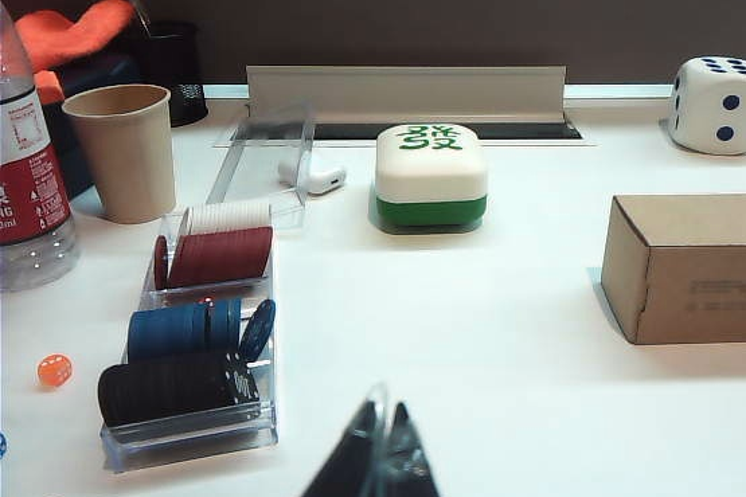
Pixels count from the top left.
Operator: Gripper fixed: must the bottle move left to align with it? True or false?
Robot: false
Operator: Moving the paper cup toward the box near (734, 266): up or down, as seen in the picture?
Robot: down
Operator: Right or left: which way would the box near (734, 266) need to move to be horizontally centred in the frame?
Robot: left
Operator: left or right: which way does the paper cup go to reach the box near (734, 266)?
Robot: right
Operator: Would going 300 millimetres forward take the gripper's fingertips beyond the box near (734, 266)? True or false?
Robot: true
